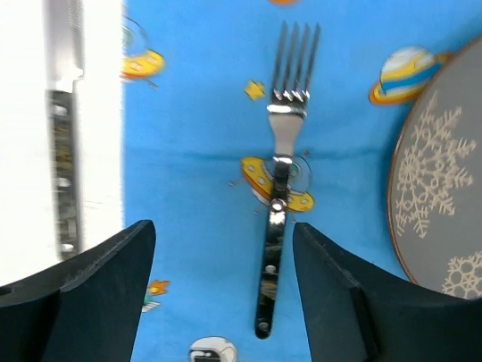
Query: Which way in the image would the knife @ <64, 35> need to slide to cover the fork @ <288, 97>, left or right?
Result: right
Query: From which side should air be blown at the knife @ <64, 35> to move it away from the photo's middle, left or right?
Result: right
